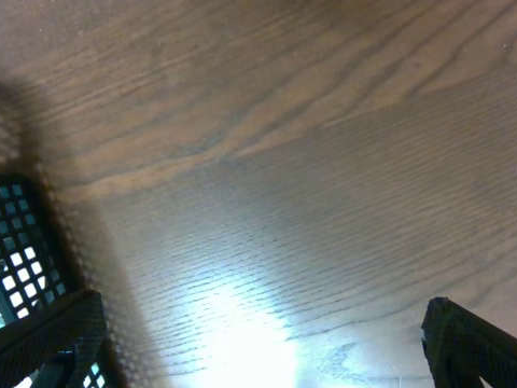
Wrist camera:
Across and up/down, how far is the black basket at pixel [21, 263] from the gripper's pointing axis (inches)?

left by 6.7 inches, then down by 3.0 inches

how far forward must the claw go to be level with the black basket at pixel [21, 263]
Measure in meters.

0.129 meters

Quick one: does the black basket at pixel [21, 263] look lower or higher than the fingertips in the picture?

higher

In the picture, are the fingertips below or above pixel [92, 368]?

above

